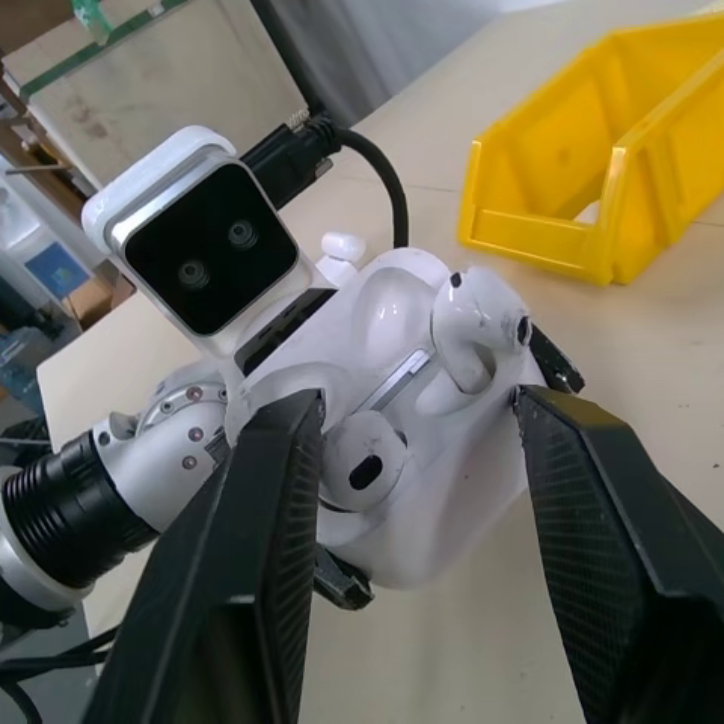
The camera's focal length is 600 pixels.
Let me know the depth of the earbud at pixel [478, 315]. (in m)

Roughly 0.106m from the viewpoint.

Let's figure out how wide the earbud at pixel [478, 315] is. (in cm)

Somewhere near 1.8cm.

